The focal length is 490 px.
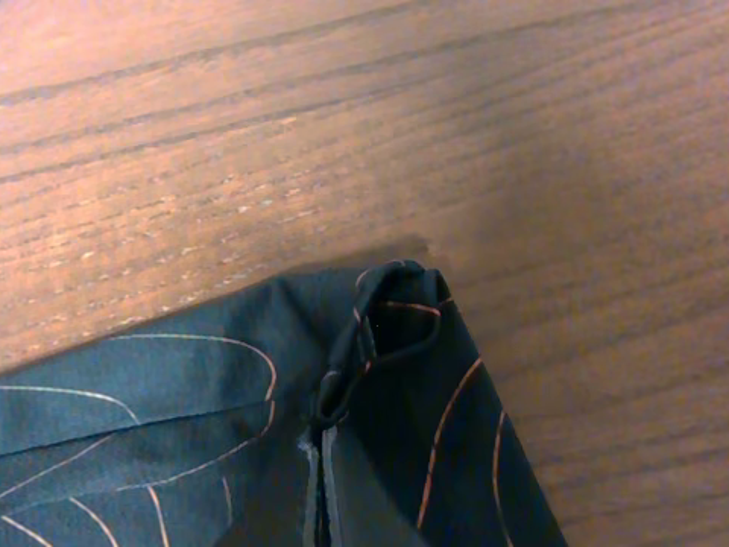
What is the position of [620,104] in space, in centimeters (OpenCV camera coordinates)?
(6.7, -4.4, 13.5)

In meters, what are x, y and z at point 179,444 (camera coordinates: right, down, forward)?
(-0.046, 0.043, 0.119)

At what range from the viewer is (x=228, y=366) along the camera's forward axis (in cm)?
12.3

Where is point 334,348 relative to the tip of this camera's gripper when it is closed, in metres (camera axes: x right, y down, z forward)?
(0.002, -0.016, 0.026)

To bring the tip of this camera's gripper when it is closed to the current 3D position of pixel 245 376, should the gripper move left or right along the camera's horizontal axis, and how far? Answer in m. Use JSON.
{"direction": "left", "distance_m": 0.020}

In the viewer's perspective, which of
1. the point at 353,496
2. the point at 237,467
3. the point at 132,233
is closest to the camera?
the point at 353,496

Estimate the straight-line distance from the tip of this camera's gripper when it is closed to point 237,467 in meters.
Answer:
0.034

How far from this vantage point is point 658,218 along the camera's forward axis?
12.5 cm

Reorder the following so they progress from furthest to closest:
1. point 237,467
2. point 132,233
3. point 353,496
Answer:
point 132,233 → point 237,467 → point 353,496

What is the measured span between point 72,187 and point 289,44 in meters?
0.082

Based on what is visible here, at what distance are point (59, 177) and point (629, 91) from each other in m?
0.167

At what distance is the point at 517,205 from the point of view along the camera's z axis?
0.130 m

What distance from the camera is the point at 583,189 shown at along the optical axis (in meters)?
0.129

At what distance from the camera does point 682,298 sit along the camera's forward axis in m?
0.119

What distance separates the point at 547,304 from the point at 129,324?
0.356ft

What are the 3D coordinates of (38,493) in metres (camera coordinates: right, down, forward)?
(-0.084, 0.057, 0.119)

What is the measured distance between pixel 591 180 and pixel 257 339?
0.094m

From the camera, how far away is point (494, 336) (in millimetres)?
120

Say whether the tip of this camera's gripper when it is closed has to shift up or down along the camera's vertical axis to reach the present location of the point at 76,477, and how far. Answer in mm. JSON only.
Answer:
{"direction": "down", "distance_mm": 18}

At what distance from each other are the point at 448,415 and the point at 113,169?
121mm

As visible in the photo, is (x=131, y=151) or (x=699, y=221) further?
(x=131, y=151)

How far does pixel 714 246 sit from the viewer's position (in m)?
0.122

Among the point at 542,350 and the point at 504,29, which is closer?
the point at 542,350

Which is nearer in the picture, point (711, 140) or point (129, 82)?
point (711, 140)

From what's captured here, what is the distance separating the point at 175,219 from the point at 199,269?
0.059 ft

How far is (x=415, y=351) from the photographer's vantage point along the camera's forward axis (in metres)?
0.118

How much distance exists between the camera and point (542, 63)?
0.142 m
